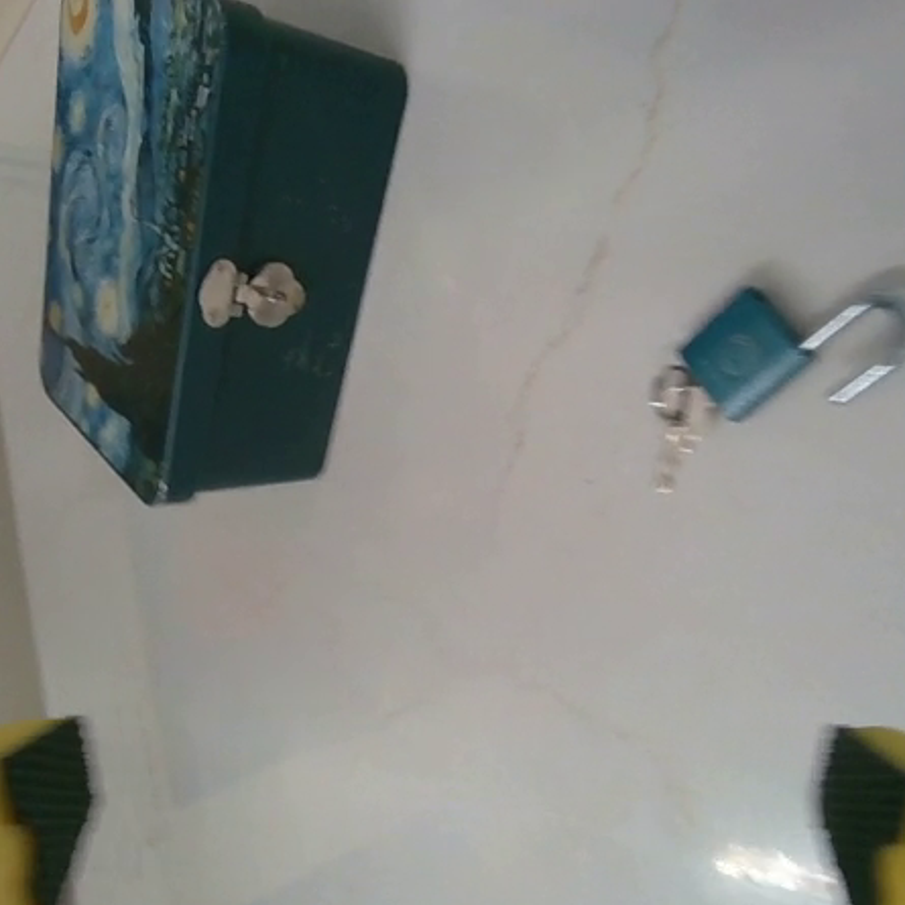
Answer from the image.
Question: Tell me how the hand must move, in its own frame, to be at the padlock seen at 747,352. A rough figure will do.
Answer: 72 mm to the right, 12 mm up, 119 mm forward.

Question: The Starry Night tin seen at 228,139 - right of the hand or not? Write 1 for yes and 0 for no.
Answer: 0

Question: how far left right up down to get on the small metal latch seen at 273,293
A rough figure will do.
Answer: 63 mm to the left, 4 mm up.

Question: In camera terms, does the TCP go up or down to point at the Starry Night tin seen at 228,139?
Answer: Up.

